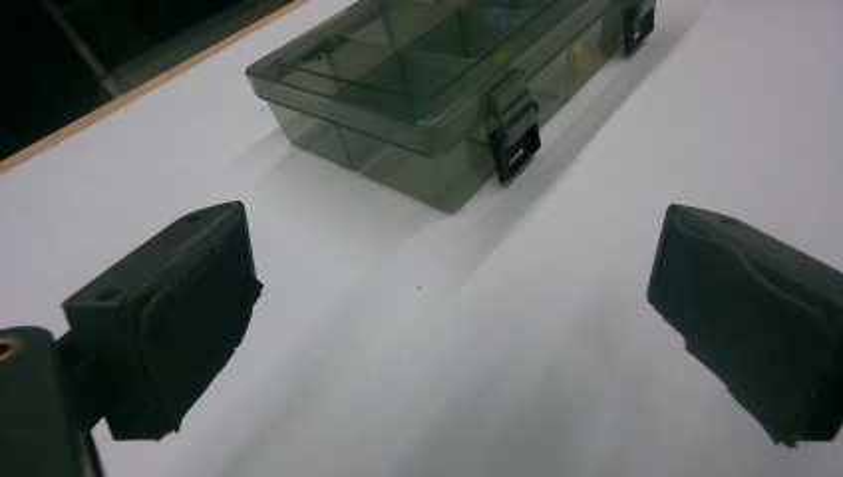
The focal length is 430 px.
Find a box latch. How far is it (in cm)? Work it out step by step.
Pixel: (513, 108)
Edge pixels: (510, 74), (516, 175)
Apparent span = √((516 - 510)² + (175 - 74)²) = 101 px
Physical span ≈ 4.1 cm
Depth = focal length × physical span / apparent span = 430 × 4.1 / 101 = 17.5 cm
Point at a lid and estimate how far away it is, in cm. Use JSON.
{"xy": [390, 72], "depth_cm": 20.6}
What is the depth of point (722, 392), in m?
0.114
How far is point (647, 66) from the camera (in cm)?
22.5
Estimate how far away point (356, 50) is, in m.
0.215
